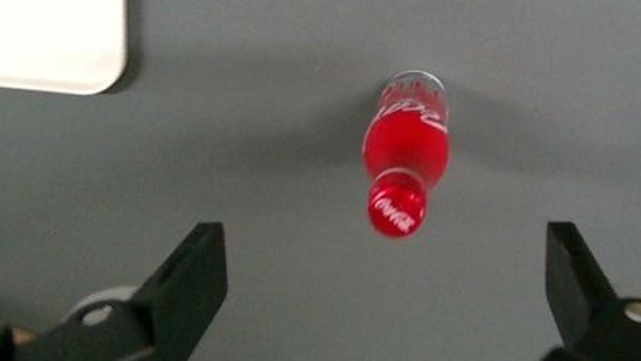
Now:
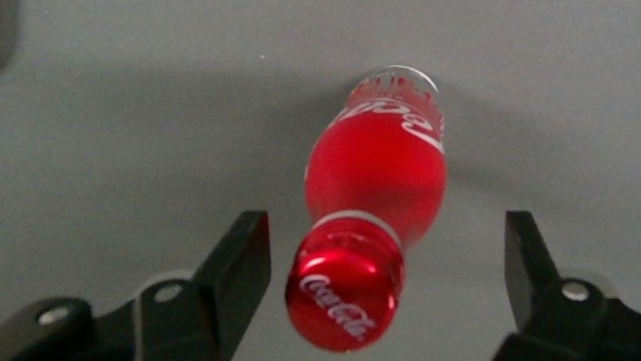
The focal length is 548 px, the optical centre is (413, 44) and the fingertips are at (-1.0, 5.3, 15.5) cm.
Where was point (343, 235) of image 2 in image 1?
[395, 180]
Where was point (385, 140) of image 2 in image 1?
[411, 129]
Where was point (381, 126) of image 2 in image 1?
[408, 120]
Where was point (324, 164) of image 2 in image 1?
[375, 144]
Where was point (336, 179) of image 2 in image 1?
[384, 153]
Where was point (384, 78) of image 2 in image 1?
[405, 82]
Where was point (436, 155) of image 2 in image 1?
[444, 136]
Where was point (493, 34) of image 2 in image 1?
[480, 45]
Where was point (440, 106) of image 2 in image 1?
[445, 99]
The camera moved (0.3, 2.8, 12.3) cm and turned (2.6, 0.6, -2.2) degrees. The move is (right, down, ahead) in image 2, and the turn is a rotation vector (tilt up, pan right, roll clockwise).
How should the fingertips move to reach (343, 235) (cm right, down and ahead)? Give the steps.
Match in image 1: (395, 180)
Lens distortion: small
Corrected for the turn = (395, 180) rotated by (-2.6, -0.6, 2.2) degrees = (383, 206)
Shift in x = 383 − 343 = 40 px
Pixels from centre = 383 − 413 = -30 px
Depth = (focal length × move right − pixels from centre × move ahead) ÷ shift = (548 × 0.3 − (-30) × 12.3) ÷ 40 = (164.4 − (-369)) ÷ 40 = 533.4 ÷ 40 = 13.3 cm
Right of the camera = (x − centre x) × depth ÷ focal length = (343 − 413) × 13.3 ÷ 548 = -1.7 cm
Down from the camera = (y − centre y) × depth ÷ focal length = (235 − 44) × 13.3 ÷ 548 = 4.6 cm
From the fingertips = (right, down, depth) − fingertips = (-1.7, 4.6, 13.3) − (-1.0, 5.3, 15.5) = (-0.7, -0.7, -2.2) cm
Between the fingers? yes
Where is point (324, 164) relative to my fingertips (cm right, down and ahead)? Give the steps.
Match in image 1: (375, 144)
Lens distortion: small
Corrected for the turn = (375, 144) rotated by (-2.6, -0.6, 2.2) degrees = (365, 168)
Shift in x = 365 − 324 = 41 px
Pixels from centre = 365 − 413 = -48 px
Depth = (focal length × move right − pixels from centre × move ahead) ÷ shift = (548 × 0.3 − (-48) × 12.3) ÷ 41 = (164.4 − (-590.4)) ÷ 41 = 754.8 ÷ 41 = 18.4 cm
Right of the camera = (x − centre x) × depth ÷ focal length = (324 − 413) × 18.4 ÷ 548 = -3.0 cm
Down from the camera = (y − centre y) × depth ÷ focal length = (164 − 44) × 18.4 ÷ 548 = 4.0 cm
From the fingertips = (right, down, depth) − fingertips = (-3.0, 4.0, 18.4) − (-1.0, 5.3, 15.5) = (-2.0, -1.3, 2.9) cm
Between the fingers? no
